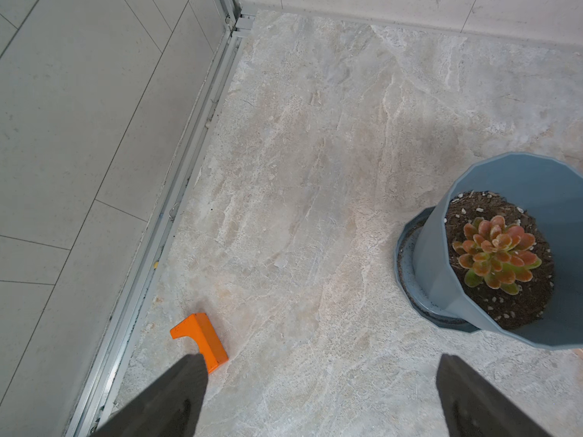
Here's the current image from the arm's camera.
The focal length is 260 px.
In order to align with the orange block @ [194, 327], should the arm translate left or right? Left.
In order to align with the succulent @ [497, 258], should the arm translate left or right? Right.
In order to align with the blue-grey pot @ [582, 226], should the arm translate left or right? Right.
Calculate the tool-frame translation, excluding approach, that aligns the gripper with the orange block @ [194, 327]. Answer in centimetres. Go 13 cm left and 13 cm down.
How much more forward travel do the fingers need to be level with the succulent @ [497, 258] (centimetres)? Around 12 cm to go.
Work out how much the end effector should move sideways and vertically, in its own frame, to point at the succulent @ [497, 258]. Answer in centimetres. It's 15 cm right and 4 cm down.
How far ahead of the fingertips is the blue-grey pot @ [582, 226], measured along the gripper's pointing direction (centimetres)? 13 cm from the fingertips.
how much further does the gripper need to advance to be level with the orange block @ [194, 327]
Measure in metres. Roughly 0.13 m ahead of the tips.
